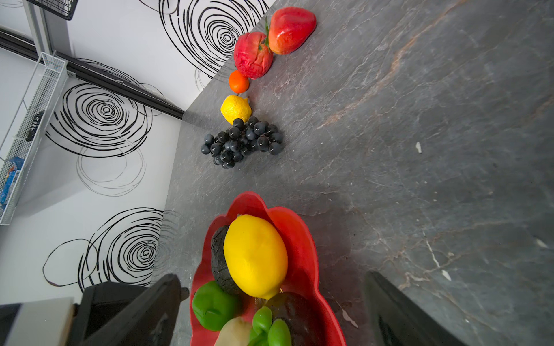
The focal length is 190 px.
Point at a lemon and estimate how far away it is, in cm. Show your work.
Location: (254, 250)
Edges: (223, 247), (287, 266)
Span in the image = sqrt((287 - 223)**2 + (266 - 247)**2) = 67 px
Actual span ~ 7.4 cm
Distance = focal length * actual span / span in the image = 190 * 7.4 / 67 = 21.0 cm
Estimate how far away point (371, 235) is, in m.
0.17
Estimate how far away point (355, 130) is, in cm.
20.8
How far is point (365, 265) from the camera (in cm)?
17.1
